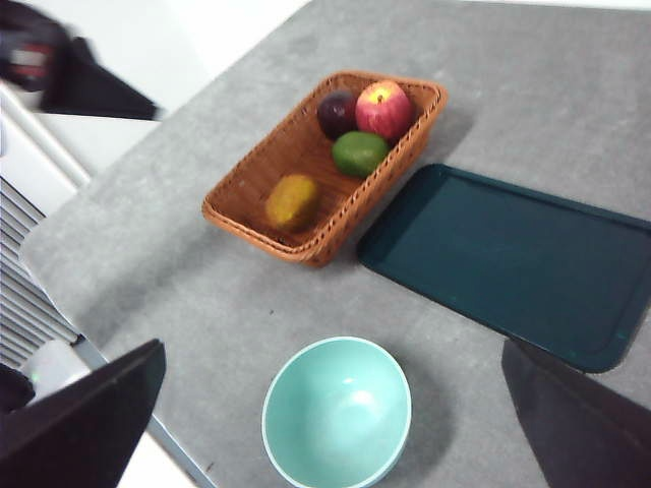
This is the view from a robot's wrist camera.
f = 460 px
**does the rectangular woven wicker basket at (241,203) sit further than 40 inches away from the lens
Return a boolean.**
false

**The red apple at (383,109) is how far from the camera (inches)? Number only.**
21.1

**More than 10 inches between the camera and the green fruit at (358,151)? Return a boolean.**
true

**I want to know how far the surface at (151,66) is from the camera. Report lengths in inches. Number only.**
57.6

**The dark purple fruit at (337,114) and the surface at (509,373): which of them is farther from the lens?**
dark purple fruit at (337,114)

